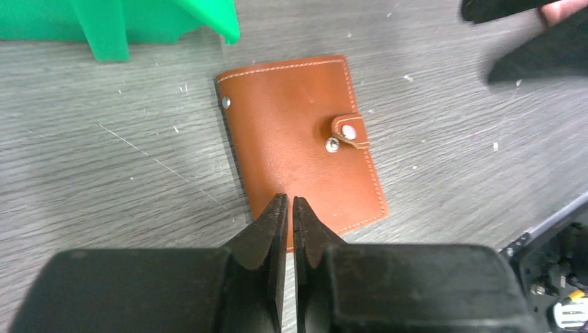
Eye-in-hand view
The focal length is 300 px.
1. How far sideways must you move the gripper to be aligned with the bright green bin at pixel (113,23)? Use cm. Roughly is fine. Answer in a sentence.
The lateral shift required before the jaws line up with the bright green bin is 6 centimetres to the left.
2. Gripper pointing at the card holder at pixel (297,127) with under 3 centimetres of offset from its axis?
Yes
